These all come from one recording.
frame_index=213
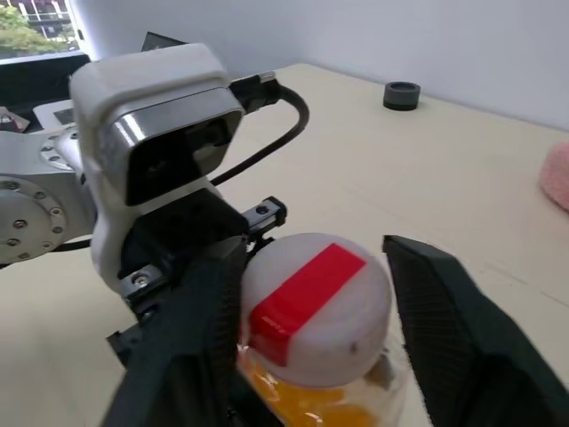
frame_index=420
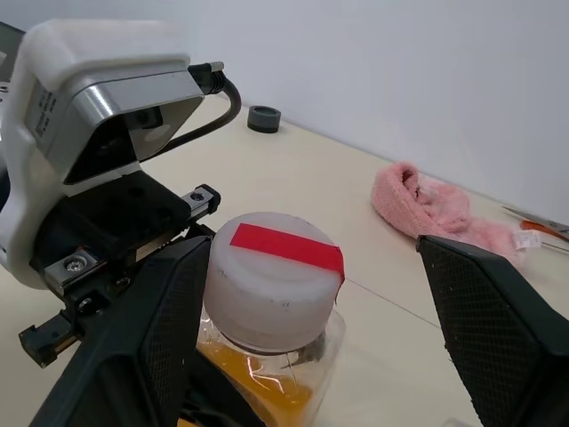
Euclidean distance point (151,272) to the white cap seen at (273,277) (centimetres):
3.4
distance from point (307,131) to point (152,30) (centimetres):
59.6
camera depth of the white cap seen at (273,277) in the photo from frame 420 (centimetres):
9.6
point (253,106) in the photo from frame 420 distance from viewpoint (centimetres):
65.4
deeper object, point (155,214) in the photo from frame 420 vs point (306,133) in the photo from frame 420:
point (306,133) in the photo from frame 420
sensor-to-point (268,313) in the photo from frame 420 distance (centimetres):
9.5
